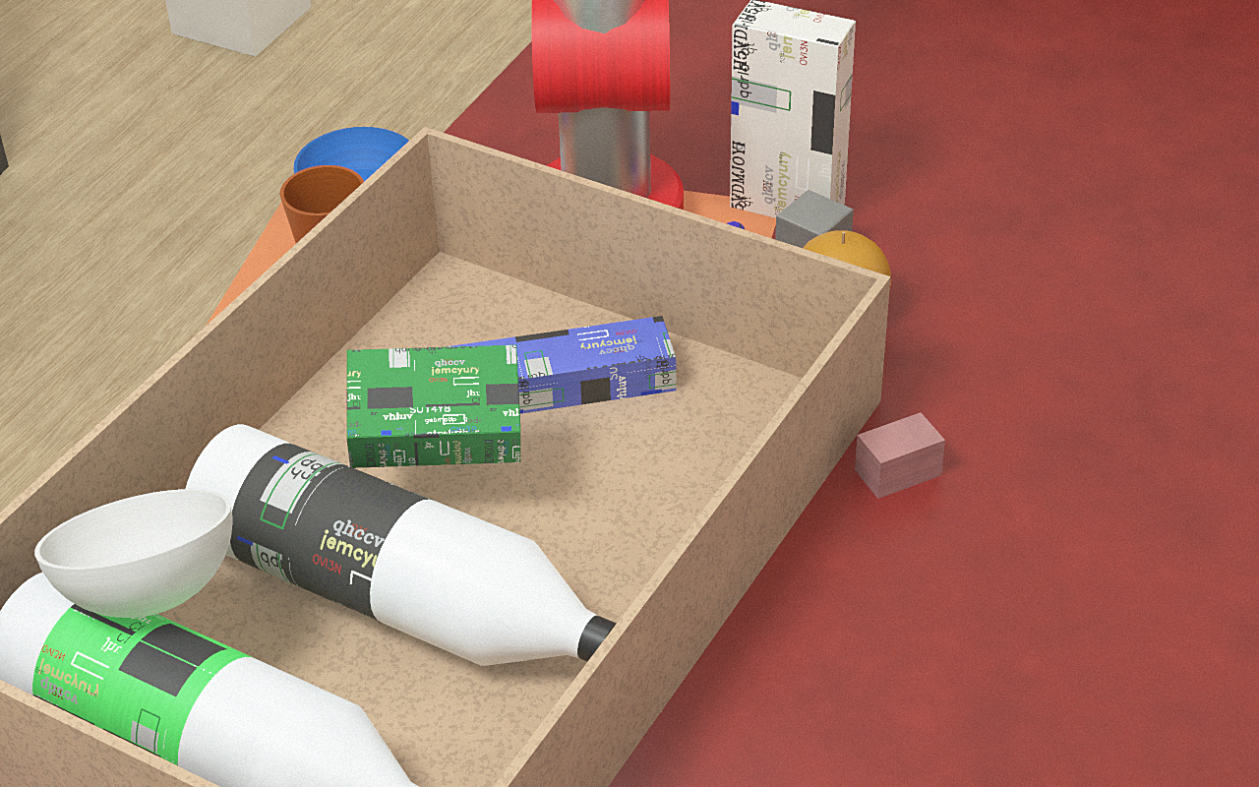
Query: camera to the spot at pixel (870, 260) distance pls
Result: 1.61 meters
Query: How far away from the viewer does the bottle near (393, 553) sit?
Result: 1.36 meters
Query: How far is the box near (433, 406) from me, looking through this camera?
Result: 1.43 meters
Query: How far does the bottle near (393, 553) sit from the box near (433, 406)?
Result: 0.12 meters
Query: Need to know how much deeper the spot at pixel (880, 128) is than the spot at pixel (1190, 447).
Result: 0.31 meters
Query: Of the two, the spot at pixel (711, 351) and the spot at pixel (461, 711), which is closest to the camera?
Result: the spot at pixel (461, 711)
Query: Please compute the straight-line distance between the spot at pixel (711, 351) and the spot at pixel (880, 128).
Result: 0.34 meters
Query: Quick check: how far is the spot at pixel (870, 260) from the spot at pixel (1190, 447)?
Result: 0.28 meters
